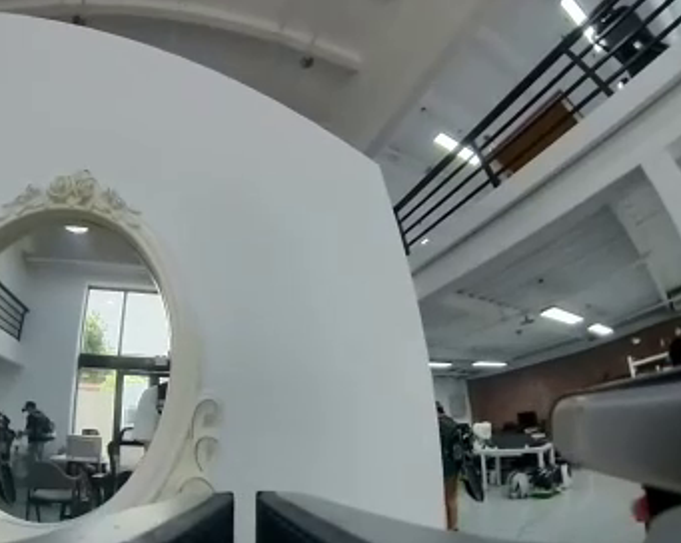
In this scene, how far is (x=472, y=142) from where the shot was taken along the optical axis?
3.094 meters

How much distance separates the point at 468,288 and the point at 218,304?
10.388 feet

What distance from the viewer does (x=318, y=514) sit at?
0.072 metres

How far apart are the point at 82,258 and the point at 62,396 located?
270 mm

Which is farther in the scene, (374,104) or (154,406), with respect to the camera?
(374,104)

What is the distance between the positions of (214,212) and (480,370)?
19.662ft

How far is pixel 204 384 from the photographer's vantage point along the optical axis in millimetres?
459

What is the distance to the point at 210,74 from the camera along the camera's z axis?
3.134ft

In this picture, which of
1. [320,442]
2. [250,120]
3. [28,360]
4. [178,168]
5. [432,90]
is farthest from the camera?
[432,90]

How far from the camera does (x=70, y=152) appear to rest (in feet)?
1.655

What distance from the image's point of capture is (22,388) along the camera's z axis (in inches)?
11.27

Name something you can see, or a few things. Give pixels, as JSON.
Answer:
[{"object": "mirror", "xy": [58, 380]}]

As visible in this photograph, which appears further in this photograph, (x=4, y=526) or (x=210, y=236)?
(x=210, y=236)

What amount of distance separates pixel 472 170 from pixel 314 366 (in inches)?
127.16

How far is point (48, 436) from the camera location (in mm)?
276

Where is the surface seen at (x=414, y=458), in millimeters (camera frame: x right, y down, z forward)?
(204, 438, 663)

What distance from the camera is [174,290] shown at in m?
0.467

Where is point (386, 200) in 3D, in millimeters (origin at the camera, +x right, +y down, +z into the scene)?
(160, -244, 1090)
